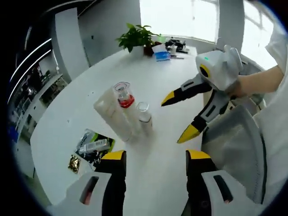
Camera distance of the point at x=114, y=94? Approx. 17.8 centimeters.
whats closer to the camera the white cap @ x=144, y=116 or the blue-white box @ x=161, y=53 The white cap.
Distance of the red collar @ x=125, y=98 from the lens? Approx. 21.4 centimeters.
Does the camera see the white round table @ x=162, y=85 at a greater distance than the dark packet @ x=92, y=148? Yes.
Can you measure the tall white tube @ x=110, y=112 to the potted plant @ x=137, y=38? Approx. 81.7 centimeters.
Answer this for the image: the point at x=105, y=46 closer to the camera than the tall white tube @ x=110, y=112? No.
